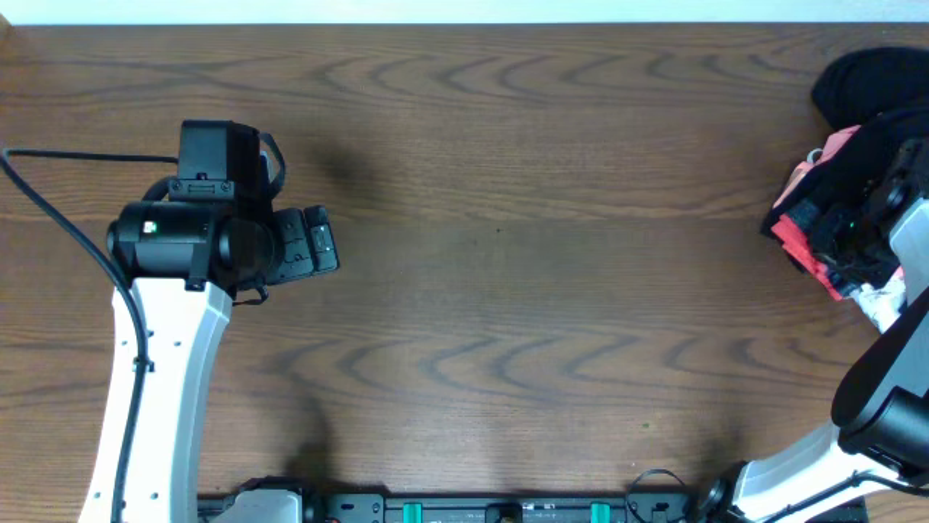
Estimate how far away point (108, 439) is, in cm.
40.5
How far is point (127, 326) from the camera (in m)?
0.43
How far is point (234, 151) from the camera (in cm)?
52.6
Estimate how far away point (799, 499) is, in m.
0.60
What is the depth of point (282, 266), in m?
0.63
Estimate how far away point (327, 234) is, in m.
0.65
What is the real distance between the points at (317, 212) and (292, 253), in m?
0.05
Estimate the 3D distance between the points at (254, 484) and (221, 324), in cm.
30.3
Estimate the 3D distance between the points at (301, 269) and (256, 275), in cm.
5.4
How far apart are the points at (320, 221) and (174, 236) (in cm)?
21.8
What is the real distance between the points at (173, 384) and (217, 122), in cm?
20.6
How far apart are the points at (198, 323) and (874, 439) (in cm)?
48.8
